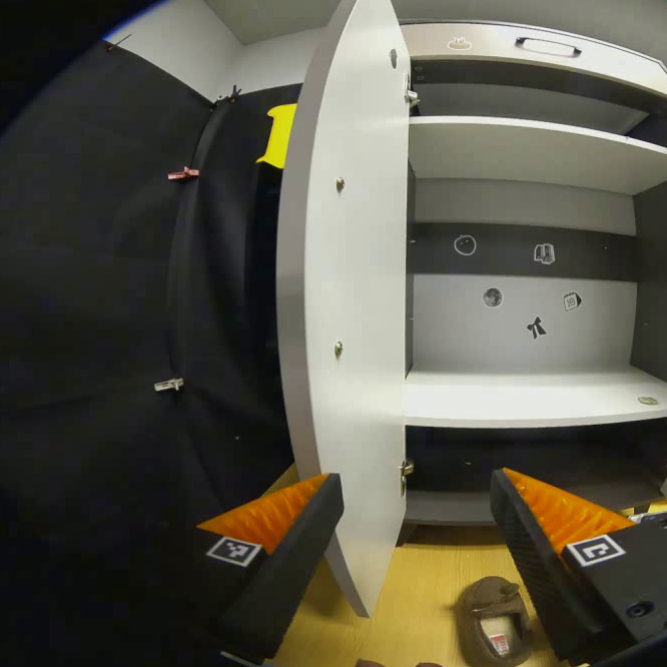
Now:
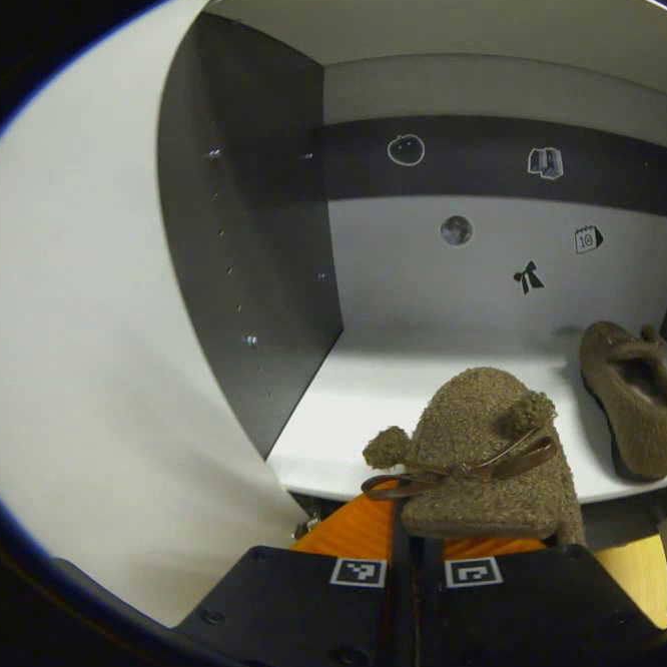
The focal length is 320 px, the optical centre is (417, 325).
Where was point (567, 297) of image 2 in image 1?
[561, 341]
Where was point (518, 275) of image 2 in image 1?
[530, 326]
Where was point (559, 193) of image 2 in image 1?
[553, 272]
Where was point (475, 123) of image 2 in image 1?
[504, 232]
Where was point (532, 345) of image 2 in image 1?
[539, 370]
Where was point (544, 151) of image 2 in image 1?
[543, 246]
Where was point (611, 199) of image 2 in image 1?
[584, 275]
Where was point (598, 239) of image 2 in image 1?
[578, 301]
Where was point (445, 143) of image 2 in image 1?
[487, 241]
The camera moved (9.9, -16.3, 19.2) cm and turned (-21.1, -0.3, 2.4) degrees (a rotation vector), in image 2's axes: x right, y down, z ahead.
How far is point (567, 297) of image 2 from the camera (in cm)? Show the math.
In image 1: (561, 341)
Lens distortion: too large to triangulate
Estimated depth ≈ 40.2 cm
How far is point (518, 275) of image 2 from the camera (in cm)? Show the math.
In image 1: (530, 326)
Lens distortion: too large to triangulate
Estimated depth ≈ 39.2 cm
